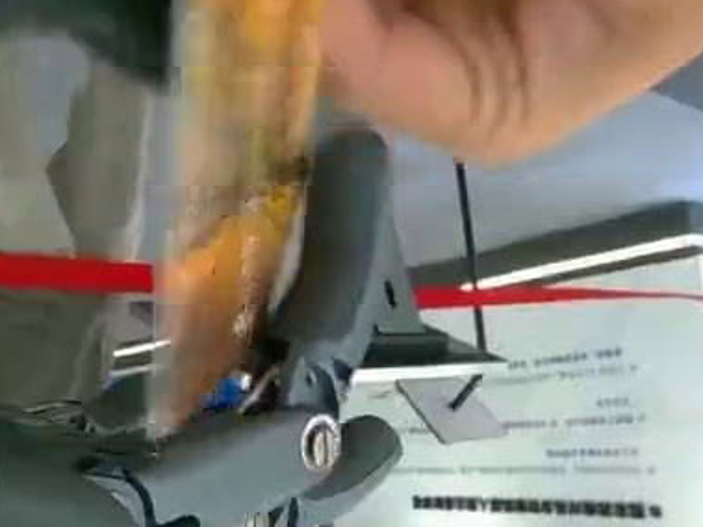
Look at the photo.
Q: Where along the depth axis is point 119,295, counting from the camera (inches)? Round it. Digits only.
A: 51
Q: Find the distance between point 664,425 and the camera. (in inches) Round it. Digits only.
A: 197
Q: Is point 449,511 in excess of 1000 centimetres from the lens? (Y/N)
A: N
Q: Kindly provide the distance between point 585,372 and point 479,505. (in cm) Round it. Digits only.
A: 113
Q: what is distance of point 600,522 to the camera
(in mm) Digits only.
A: 5125
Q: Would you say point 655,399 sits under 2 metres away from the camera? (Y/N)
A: N
